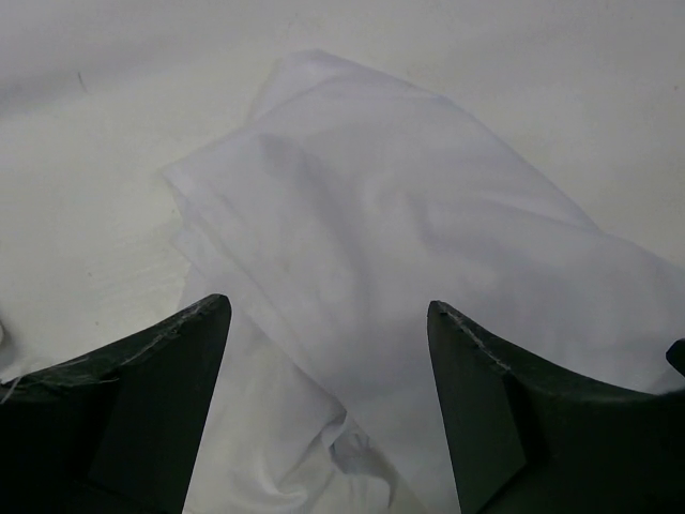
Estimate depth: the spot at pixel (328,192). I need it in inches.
12.0
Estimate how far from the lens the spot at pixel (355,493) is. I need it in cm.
26.8
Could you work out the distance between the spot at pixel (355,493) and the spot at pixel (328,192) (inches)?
8.0
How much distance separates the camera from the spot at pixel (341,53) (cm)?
32.7
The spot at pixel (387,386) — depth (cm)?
28.2
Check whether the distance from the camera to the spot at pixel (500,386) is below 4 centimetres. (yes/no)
No
